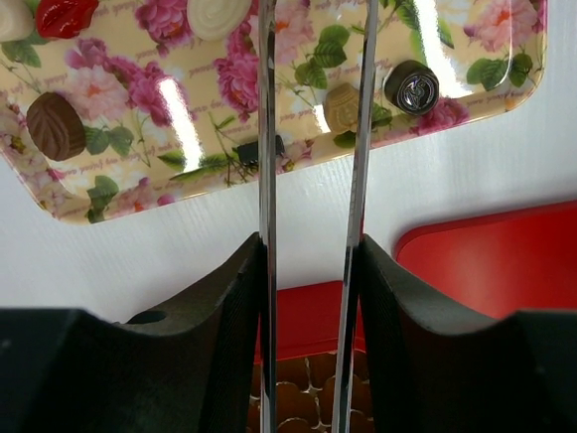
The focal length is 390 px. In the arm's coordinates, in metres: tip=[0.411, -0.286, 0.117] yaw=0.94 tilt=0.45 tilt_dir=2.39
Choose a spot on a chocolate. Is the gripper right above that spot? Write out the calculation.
Chocolate: at (54, 124)
Going straight down, the gripper lands at: (303, 168)
Gap right in the image: about -0.130 m
Gap up in the image: about 0.027 m
Image right, in the arm's axes = (cos(yaw), sin(yaw)) = (cos(0.94), sin(0.94)) = (0.590, 0.808)
Image up, in the arm's axes = (-sin(yaw), cos(yaw)) = (-0.808, 0.590)
Move = gap right * image right + gap up * image up = -0.130 * (0.590, 0.808) + 0.027 * (-0.808, 0.590) = (-0.099, -0.089) m
Goal = tip + move = (0.411, -0.286) + (-0.099, -0.089) = (0.312, -0.375) m
Length of the move = sqrt((-0.099)^2 + (-0.089)^2) = 0.133 m
Lined up (within 0.02 m)? 0.133 >= 0.02, so no
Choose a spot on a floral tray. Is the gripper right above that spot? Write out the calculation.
Floral tray: at (164, 100)
Going straight down, the gripper lands at: (303, 168)
Gap right in the image: about -0.075 m
Gap up in the image: about 0.037 m
Image right, in the arm's axes = (cos(yaw), sin(yaw)) = (cos(0.94), sin(0.94)) = (0.590, 0.808)
Image up, in the arm's axes = (-sin(yaw), cos(yaw)) = (-0.808, 0.590)
Move = gap right * image right + gap up * image up = -0.075 * (0.590, 0.808) + 0.037 * (-0.808, 0.590) = (-0.074, -0.039) m
Goal = tip + move = (0.411, -0.286) + (-0.074, -0.039) = (0.337, -0.325) m
Length of the move = sqrt((-0.074)^2 + (-0.039)^2) = 0.084 m
Lined up (within 0.02 m)? 0.084 >= 0.02, so no
